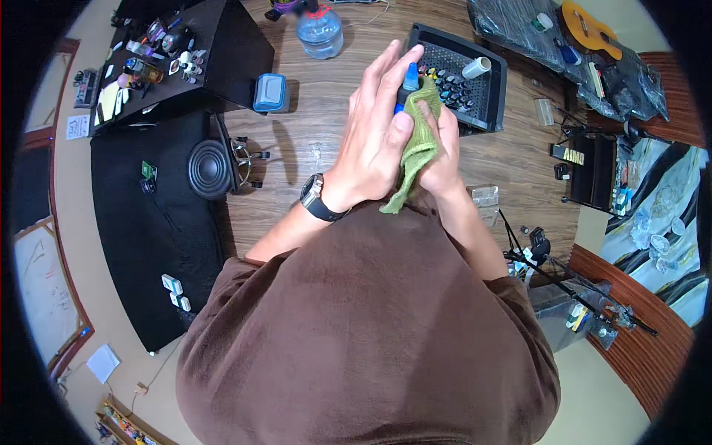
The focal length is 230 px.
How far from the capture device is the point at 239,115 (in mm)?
1205

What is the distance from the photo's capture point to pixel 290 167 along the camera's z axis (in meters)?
1.333

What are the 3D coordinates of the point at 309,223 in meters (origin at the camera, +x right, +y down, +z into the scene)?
(-0.069, 0.004, 0.279)

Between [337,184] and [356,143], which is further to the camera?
[337,184]

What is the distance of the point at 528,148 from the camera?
146.0 cm

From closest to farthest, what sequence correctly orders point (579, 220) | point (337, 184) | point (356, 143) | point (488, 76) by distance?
point (356, 143)
point (337, 184)
point (488, 76)
point (579, 220)

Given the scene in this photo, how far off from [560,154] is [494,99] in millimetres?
1406

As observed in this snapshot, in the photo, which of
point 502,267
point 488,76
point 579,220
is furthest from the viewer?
point 579,220

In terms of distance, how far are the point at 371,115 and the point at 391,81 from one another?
39 mm

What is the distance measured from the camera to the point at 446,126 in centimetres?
20.1

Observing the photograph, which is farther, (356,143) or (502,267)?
(502,267)

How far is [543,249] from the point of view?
61.87 inches

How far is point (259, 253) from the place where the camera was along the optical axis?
306 mm

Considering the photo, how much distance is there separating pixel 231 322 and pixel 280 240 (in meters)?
0.139

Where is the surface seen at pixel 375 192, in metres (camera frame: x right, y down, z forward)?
(0.011, -0.028, 0.229)

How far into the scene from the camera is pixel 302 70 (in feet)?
3.914

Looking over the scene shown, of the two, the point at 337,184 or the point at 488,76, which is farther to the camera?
the point at 488,76

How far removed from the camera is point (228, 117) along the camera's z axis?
1204mm

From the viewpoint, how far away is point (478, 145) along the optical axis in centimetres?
140.4

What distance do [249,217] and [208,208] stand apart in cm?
33.0

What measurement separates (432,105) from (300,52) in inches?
57.76

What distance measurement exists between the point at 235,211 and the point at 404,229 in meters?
1.431

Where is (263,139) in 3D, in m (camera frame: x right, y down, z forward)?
(-0.629, -0.504, 1.263)
